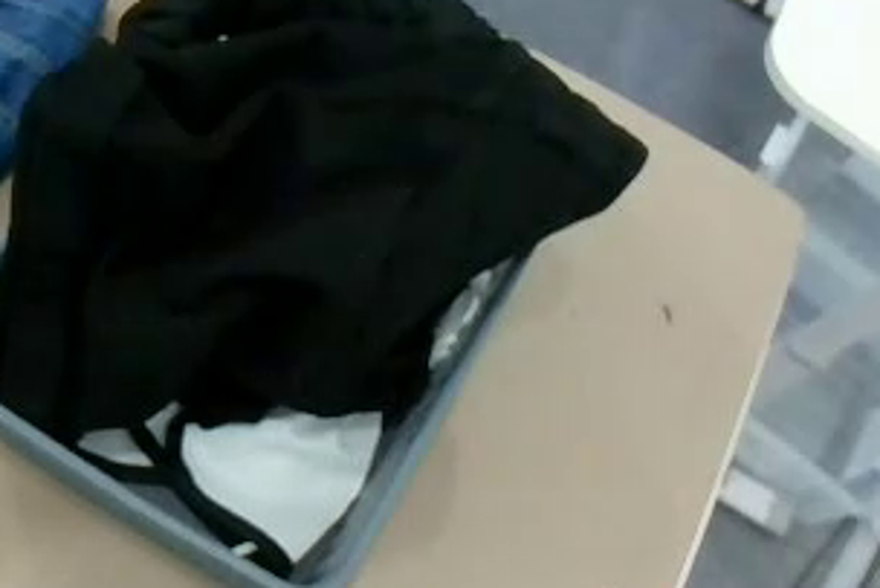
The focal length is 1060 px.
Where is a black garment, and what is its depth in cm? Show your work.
Position in the image: (261, 189)
Endpoints: (94, 48), (426, 376)
Apparent size = √((426 − 94)² + (376 − 48)²) = 467 px
True size ≈ 22.8 cm
Distance from the camera = focal length × true size ÷ apparent size = 1060 × 22.8 ÷ 467 = 51.8 cm
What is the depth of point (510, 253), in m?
0.480
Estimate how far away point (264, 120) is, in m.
0.505
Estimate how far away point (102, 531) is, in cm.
56.4
